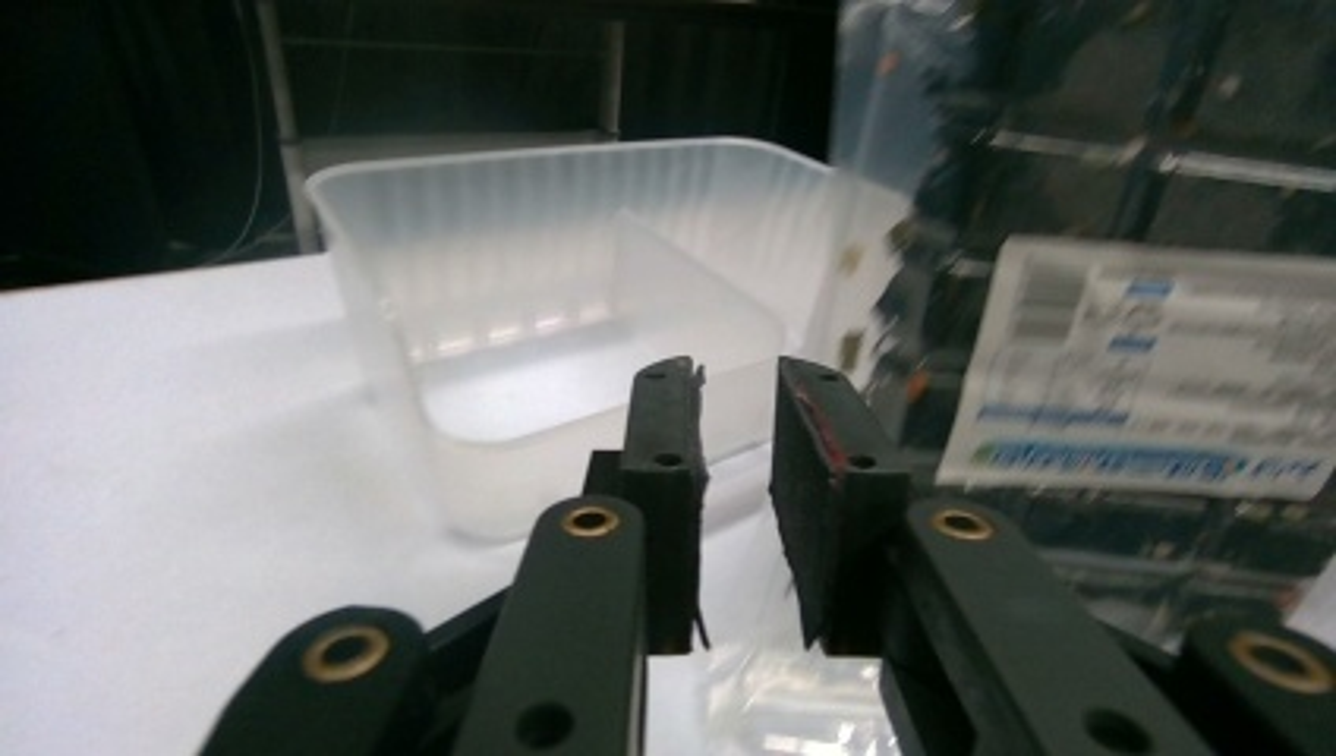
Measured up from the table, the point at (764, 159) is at 3.4 inches.
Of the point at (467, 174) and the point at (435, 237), the point at (467, 174) is higher.
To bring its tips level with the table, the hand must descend 4.7 inches.
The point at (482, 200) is 2.8 inches above the table.
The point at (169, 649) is 0.0 inches above the table.
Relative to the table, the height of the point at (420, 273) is 1.6 inches.
